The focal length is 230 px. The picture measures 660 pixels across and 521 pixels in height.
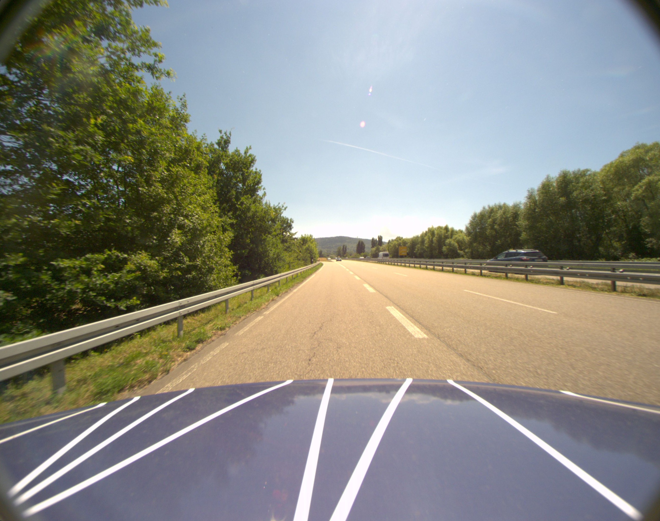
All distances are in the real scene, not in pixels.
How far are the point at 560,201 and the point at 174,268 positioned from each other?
133 feet

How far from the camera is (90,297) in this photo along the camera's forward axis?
4.56 m

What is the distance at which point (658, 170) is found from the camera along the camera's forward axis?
75.3 feet

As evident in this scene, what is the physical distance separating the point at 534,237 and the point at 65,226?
4668 cm

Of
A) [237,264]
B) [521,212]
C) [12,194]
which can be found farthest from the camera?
[521,212]

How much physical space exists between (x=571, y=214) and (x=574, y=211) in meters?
4.08

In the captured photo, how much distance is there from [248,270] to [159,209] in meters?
7.57

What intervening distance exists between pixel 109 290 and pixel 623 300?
14.4 meters

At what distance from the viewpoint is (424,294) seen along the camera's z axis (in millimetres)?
9861

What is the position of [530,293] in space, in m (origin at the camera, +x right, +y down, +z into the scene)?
(7.90, 1.23, 9.22)

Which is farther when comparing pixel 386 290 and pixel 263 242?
pixel 263 242

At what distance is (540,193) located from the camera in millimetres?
30672

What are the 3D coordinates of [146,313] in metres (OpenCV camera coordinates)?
(-5.57, 1.52, 6.97)

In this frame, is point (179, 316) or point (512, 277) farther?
point (512, 277)

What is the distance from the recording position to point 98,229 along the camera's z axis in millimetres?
4837

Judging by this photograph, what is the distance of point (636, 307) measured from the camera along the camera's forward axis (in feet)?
21.7

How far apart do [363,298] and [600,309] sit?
6.94 meters

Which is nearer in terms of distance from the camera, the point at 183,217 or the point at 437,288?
the point at 183,217

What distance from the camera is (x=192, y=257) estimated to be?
727cm

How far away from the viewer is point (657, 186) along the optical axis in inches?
817

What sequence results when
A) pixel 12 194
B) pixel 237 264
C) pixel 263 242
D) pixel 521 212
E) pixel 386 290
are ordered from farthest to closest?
1. pixel 521 212
2. pixel 263 242
3. pixel 237 264
4. pixel 386 290
5. pixel 12 194

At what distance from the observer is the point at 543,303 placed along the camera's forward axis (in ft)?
24.6

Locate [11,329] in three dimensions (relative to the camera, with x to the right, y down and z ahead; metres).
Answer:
(-5.87, 1.22, 4.25)
